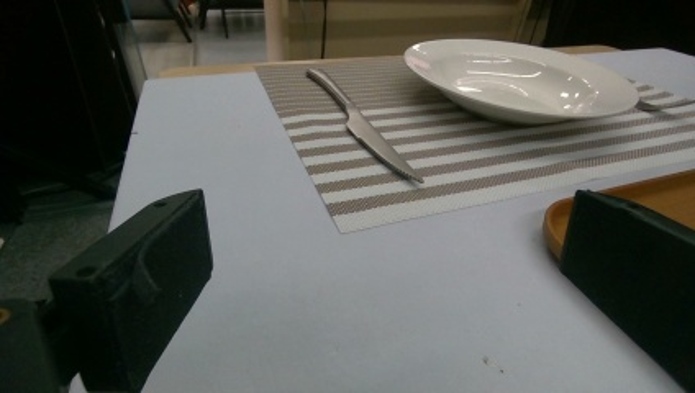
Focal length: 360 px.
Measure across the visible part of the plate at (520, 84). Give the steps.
Real size: about 19.4 cm
Opposite edges: (410, 68), (637, 101)
Apparent size = sqrt((637 - 410)^2 + (101 - 68)^2) = 229 px
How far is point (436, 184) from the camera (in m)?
0.244
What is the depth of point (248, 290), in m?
0.166
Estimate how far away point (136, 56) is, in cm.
136.4
